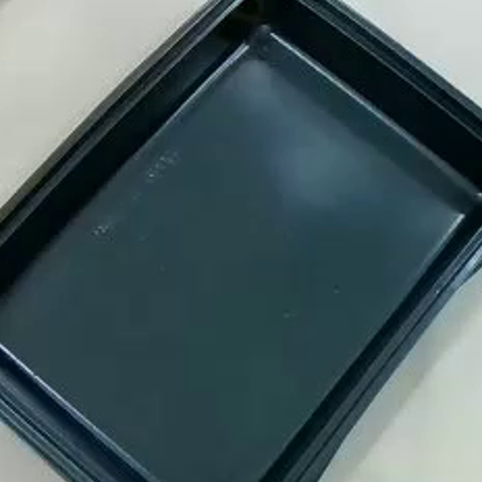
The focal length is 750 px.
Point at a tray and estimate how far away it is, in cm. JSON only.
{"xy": [185, 310], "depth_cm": 26.3}
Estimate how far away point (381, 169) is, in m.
0.28
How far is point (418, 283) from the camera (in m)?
0.28
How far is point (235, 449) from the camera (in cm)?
25.8
